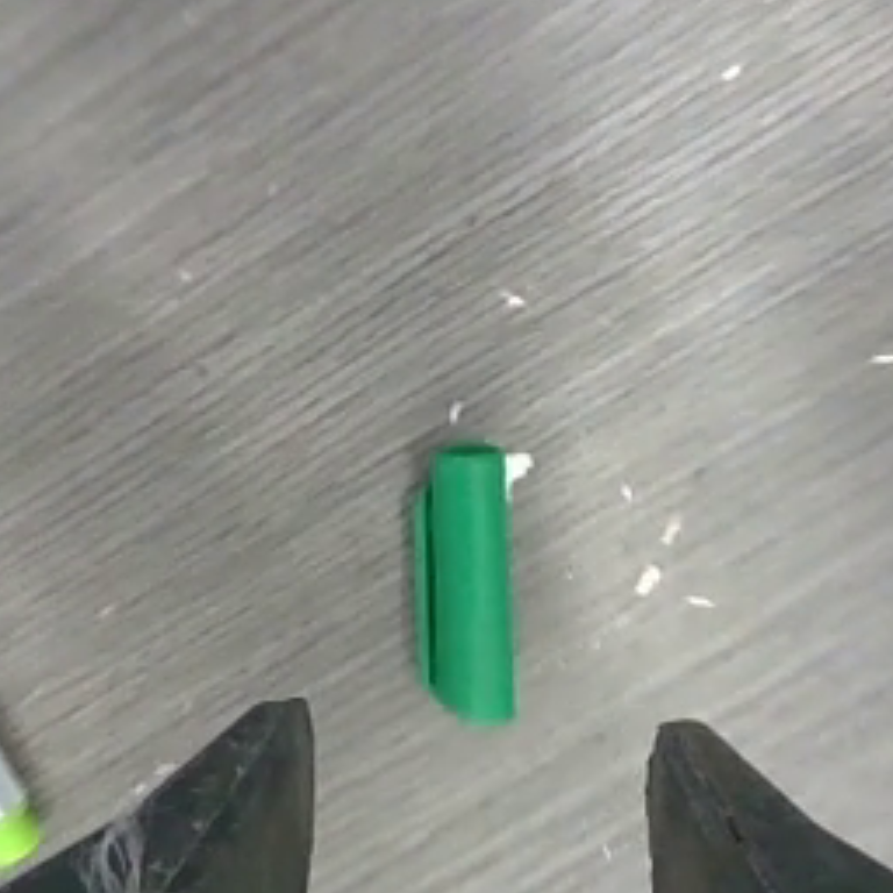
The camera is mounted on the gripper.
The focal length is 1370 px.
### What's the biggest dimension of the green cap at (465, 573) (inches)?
About 1.6in.

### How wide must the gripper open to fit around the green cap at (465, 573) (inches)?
Maybe 0.6in.

